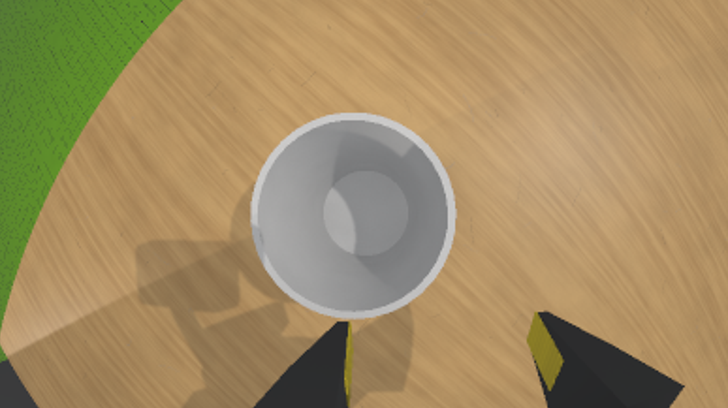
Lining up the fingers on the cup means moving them 1.5 in left and 0.3 in up.
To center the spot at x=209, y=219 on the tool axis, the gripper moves 5.2 in left and 0.1 in up.
